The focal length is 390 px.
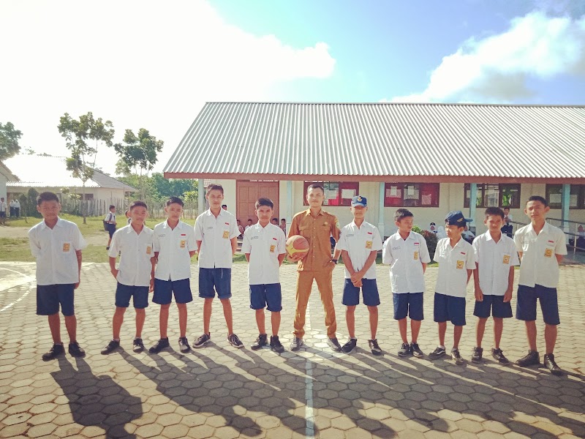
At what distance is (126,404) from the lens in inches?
133

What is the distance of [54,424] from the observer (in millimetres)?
3086

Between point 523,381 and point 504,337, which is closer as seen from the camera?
point 523,381

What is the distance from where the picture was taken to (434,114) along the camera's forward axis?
61.7 ft

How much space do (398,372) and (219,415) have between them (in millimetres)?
1890

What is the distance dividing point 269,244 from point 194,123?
45.7ft

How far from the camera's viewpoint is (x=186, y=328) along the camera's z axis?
486cm

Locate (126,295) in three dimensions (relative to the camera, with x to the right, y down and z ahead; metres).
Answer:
(-1.93, 0.88, 4.55)

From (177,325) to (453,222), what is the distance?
12.9 feet

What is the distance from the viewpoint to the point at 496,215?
4.35 metres

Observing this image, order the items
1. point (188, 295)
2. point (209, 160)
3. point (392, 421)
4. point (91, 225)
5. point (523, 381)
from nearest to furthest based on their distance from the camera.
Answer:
point (392, 421), point (523, 381), point (188, 295), point (209, 160), point (91, 225)

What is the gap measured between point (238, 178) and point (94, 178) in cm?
2563

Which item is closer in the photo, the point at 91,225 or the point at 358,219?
the point at 358,219

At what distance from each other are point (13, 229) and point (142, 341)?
1925 cm

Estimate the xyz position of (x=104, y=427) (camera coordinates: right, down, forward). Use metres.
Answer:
(-1.47, 1.62, 3.04)

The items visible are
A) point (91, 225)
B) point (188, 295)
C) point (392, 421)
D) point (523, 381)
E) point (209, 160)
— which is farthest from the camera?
point (91, 225)

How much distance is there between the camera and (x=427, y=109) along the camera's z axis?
766 inches

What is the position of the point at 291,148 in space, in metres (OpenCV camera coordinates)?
(-0.04, -2.76, 15.23)

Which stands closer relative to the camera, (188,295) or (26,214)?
(188,295)

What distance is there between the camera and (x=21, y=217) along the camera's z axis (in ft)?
85.0

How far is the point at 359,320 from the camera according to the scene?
19.3ft

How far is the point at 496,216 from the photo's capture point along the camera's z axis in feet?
14.3

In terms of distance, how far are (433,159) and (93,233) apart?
16096 mm
